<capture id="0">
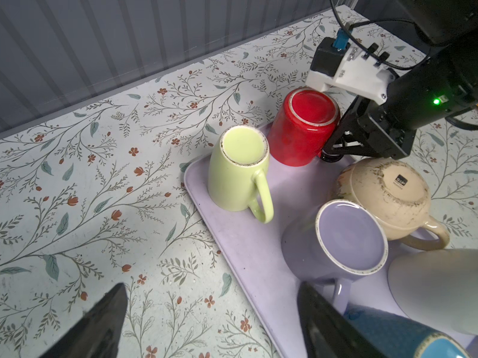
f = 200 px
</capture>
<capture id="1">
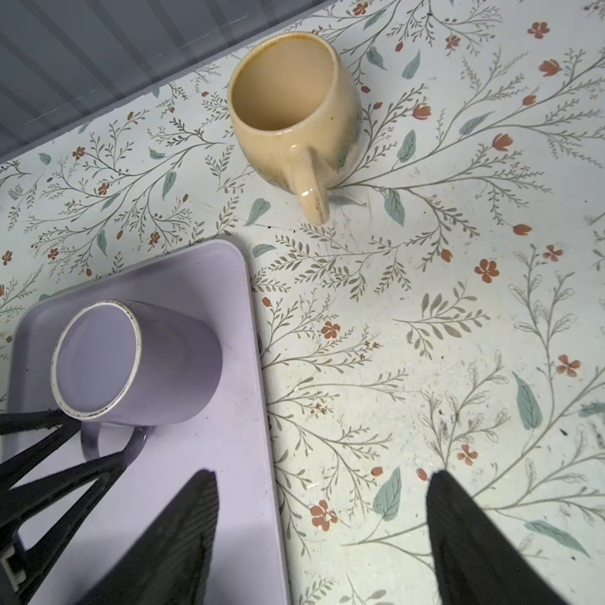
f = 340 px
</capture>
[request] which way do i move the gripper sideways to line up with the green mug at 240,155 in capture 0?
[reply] right
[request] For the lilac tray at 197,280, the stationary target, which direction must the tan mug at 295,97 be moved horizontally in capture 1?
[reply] left
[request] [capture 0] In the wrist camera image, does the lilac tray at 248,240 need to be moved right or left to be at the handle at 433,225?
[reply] right
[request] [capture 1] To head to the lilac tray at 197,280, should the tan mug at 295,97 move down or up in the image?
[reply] down
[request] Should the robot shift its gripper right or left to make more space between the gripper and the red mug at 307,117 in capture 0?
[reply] left
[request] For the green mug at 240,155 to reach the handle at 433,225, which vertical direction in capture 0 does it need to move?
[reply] down
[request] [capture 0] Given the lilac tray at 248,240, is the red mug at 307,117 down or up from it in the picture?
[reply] up
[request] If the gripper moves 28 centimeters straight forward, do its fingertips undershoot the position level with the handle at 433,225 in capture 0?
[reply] no
